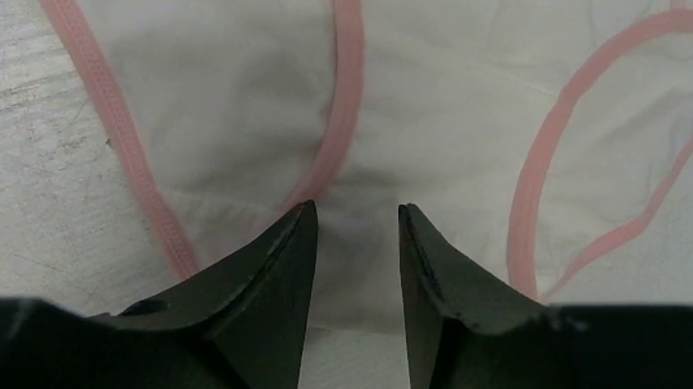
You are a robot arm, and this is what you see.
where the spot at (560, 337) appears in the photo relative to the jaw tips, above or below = below
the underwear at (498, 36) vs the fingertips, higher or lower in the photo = higher
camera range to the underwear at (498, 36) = 0.172 metres
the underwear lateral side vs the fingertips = right
